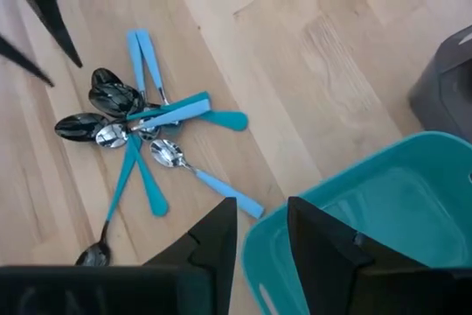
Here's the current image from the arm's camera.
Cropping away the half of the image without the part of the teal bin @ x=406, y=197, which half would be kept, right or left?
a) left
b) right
b
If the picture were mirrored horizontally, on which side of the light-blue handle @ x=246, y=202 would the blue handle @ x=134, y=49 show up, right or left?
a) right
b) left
a
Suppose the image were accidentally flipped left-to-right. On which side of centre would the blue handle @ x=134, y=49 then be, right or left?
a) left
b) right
b
